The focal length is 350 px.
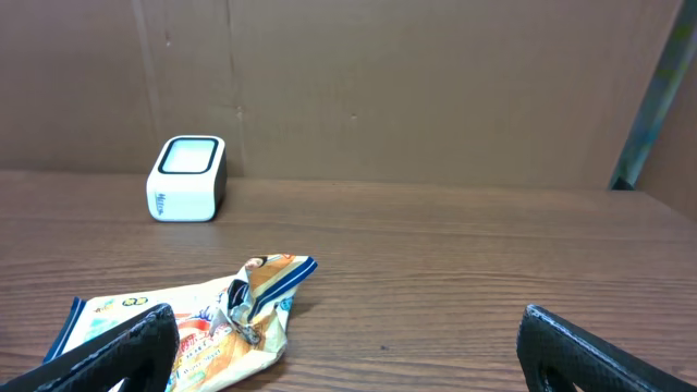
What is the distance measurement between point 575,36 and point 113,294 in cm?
70.7

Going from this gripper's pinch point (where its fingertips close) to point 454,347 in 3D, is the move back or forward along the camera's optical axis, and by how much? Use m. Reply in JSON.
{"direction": "forward", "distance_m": 0.218}

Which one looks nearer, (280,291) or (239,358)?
(239,358)

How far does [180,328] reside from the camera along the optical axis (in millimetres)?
269

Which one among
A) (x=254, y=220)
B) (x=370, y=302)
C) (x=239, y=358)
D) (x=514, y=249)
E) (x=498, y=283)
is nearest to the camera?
(x=239, y=358)

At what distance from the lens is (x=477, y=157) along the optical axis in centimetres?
62.4

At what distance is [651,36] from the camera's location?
0.535m

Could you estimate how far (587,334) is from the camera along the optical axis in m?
0.074

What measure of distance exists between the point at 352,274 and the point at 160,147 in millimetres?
437

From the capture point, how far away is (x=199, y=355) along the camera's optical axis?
249 millimetres

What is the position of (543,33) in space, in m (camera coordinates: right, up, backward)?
(0.304, 0.247, -0.535)

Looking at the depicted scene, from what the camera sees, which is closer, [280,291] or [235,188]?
[280,291]

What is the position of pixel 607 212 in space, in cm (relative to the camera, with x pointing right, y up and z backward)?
(42.0, -2.9, -56.2)

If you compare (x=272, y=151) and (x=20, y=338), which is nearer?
(x=20, y=338)

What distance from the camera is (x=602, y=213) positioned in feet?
1.829

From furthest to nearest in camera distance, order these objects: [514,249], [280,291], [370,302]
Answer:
1. [514,249]
2. [370,302]
3. [280,291]

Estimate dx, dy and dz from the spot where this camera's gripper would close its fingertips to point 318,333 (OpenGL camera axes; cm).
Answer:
(-2.4, -9.2, -22.7)

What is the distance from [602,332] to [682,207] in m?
0.408

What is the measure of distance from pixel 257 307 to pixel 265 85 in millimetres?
397

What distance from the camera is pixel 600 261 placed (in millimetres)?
439

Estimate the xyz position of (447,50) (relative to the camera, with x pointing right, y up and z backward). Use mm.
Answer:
(158, 224, -548)

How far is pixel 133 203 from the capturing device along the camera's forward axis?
54.0 centimetres

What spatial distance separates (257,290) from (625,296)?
0.390 m

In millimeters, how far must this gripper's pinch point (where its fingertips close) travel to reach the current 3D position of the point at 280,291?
223

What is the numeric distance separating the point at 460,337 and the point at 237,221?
325 mm

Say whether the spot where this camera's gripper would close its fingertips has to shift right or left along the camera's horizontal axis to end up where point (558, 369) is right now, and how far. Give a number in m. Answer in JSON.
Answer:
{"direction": "right", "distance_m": 0.048}

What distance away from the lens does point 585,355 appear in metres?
0.069
